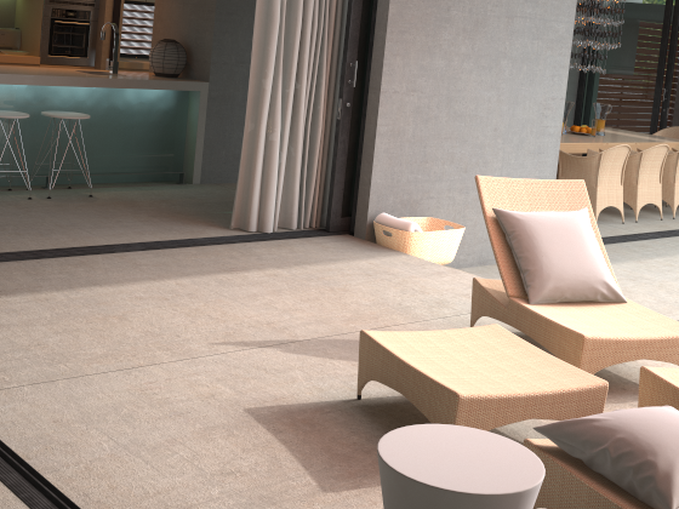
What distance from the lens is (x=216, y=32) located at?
915 cm

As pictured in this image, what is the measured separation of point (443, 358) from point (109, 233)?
341 cm

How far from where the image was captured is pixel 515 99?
8659 millimetres

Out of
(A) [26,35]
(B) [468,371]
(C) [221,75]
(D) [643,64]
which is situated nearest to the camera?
(B) [468,371]

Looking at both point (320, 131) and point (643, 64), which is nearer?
point (320, 131)

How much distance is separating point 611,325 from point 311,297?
1.76 metres

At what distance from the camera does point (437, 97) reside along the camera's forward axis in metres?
8.04

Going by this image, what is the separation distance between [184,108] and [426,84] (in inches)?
96.3

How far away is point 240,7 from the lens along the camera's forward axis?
9.26 m

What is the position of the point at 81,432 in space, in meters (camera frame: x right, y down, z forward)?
(-0.94, 0.64, 4.03)

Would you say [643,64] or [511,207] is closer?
[511,207]

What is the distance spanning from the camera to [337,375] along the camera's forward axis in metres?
4.93

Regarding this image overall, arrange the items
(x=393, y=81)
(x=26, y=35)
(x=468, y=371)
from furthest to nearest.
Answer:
(x=26, y=35)
(x=393, y=81)
(x=468, y=371)

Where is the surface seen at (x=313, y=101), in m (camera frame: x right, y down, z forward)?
(-0.19, -1.12, 7.82)

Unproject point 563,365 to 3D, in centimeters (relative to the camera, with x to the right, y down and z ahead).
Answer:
(91, 44, 445)

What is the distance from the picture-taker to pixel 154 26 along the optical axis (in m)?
9.84

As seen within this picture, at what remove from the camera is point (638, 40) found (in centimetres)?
1622

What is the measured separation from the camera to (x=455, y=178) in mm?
8376

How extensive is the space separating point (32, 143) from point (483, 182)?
424 centimetres

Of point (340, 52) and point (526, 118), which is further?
point (526, 118)

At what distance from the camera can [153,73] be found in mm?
9652

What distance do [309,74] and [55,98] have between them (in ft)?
7.33

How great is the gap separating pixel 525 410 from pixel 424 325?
1.78 metres
